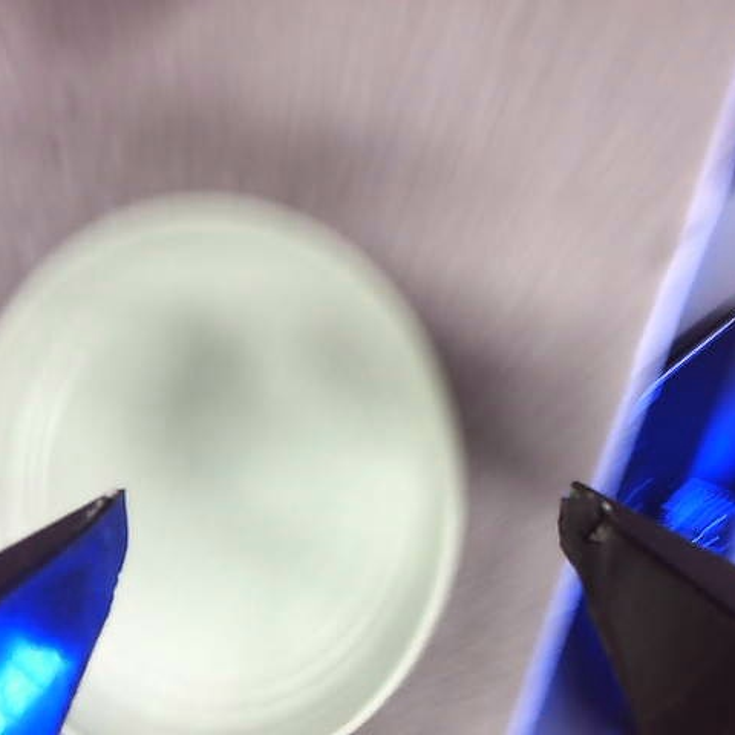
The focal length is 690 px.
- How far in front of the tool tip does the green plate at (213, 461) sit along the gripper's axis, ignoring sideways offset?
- Roughly 12.7 centimeters.
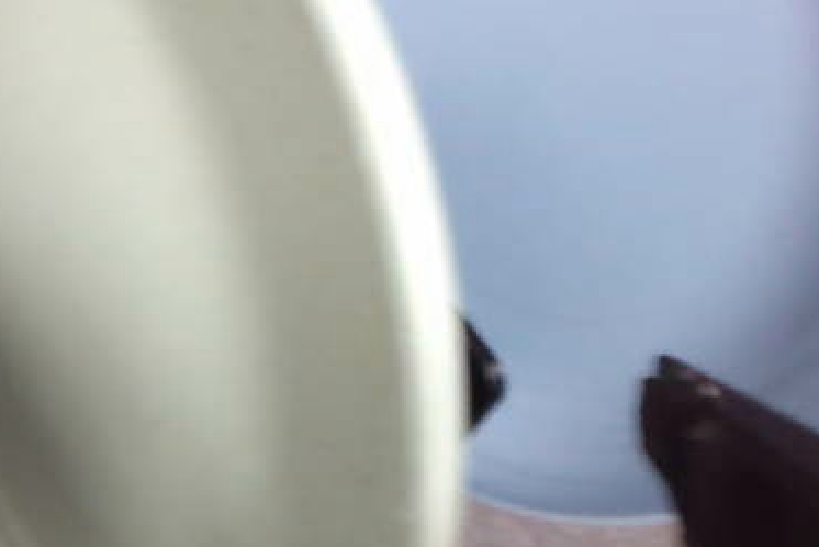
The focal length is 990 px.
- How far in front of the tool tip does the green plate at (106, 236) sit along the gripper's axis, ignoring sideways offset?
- Roughly 6.2 centimeters.
